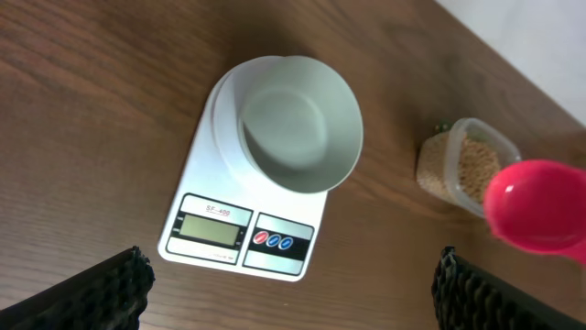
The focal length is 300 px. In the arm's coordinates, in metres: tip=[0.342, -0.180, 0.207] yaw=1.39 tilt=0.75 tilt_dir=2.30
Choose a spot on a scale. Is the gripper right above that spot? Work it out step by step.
Scale: at (243, 224)
Where the gripper would land: (184, 223)
Gap right in the picture ≈ 0.054 m
Gap up in the picture ≈ -0.002 m
Picture right, in the arm's axes = (cos(yaw), sin(yaw)) = (cos(1.39), sin(1.39)) = (0.180, 0.984)
Picture up, in the arm's axes = (-sin(yaw), cos(yaw)) = (-0.984, 0.180)
Move = gap right × picture right + gap up × picture up = 0.054 × (0.180, 0.984) + (-0.002) × (-0.984, 0.180) = (0.012, 0.053) m
New position = tip + move = (0.342, -0.180) + (0.012, 0.053) = (0.354, -0.127) m
Length of the move = √(0.012² + 0.053²) = 0.054 m
Lined up (within 0.02 m)? 0.054 ≥ 0.02, so no
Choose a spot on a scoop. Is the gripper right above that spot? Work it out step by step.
Scoop: at (536, 192)
Where the gripper would land: (184, 223)
Gap right in the picture ≈ 0.212 m
Gap up in the picture ≈ 0.030 m
Picture right, in the arm's axes = (cos(yaw), sin(yaw)) = (cos(1.39), sin(1.39)) = (0.180, 0.984)
Picture up, in the arm's axes = (-sin(yaw), cos(yaw)) = (-0.984, 0.180)
Move = gap right × picture right + gap up × picture up = 0.212 × (0.180, 0.984) + 0.030 × (-0.984, 0.180) = (0.009, 0.214) m
New position = tip + move = (0.342, -0.180) + (0.009, 0.214) = (0.351, 0.034) m
Length of the move = √(0.009² + 0.214²) = 0.214 m
Lined up (within 0.02 m)? 0.214 ≥ 0.02, so no
